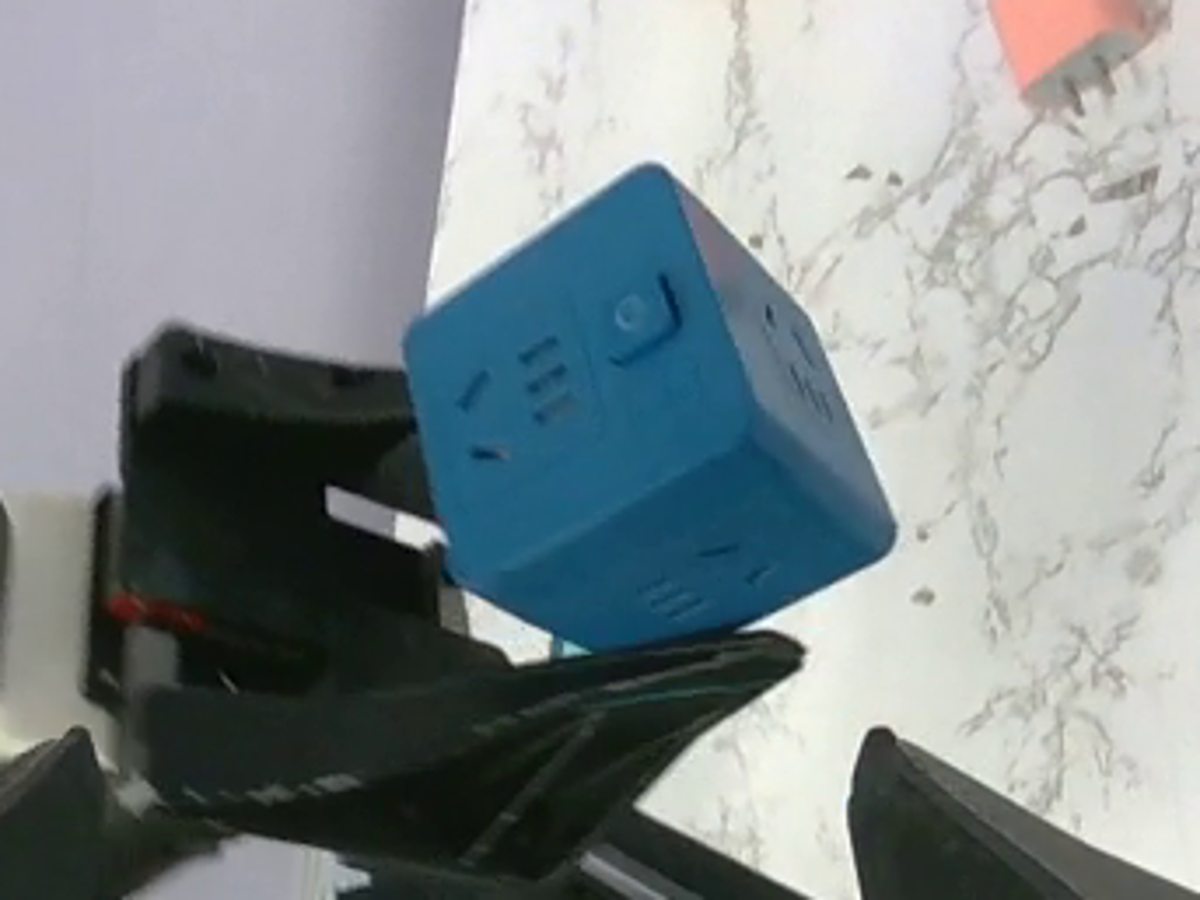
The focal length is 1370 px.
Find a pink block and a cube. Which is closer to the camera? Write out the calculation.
Pink block: at (1068, 12), depth ≈ 47.2 cm
Cube: at (645, 457), depth ≈ 21.3 cm
Comparison: 21.3 < 47.2
Answer: cube
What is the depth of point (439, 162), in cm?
92.2
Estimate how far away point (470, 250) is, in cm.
83.1
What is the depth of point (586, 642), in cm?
24.7
